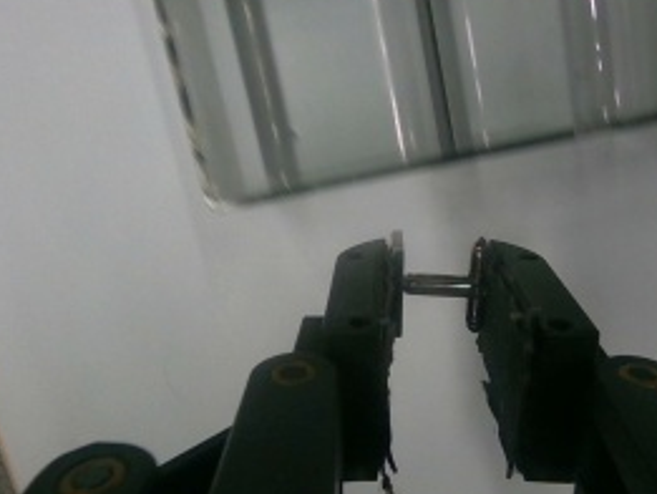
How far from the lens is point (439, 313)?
0.586 ft

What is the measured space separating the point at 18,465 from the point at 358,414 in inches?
7.16

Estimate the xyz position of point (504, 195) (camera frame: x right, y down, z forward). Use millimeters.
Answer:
(56, -16, 170)

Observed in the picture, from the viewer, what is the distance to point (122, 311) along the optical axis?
7.46 inches

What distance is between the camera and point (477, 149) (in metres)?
0.17

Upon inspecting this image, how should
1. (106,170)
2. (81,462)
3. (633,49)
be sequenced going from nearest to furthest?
(81,462) < (633,49) < (106,170)

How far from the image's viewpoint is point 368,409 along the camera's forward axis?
75 millimetres

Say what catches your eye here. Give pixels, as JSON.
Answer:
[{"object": "small thin metal pin", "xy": [436, 286]}]

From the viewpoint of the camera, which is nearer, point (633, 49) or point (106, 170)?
point (633, 49)

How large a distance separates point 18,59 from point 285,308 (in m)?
0.11

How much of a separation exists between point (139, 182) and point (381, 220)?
7.7 centimetres

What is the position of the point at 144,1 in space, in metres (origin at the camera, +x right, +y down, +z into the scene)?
(-0.054, -0.072, 0.169)

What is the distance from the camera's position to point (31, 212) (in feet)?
0.61

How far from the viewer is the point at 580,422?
72mm

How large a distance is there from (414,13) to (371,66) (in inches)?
0.77

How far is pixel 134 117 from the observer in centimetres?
17.6

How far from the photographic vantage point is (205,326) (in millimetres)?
188

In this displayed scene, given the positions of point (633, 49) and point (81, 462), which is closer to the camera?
point (81, 462)
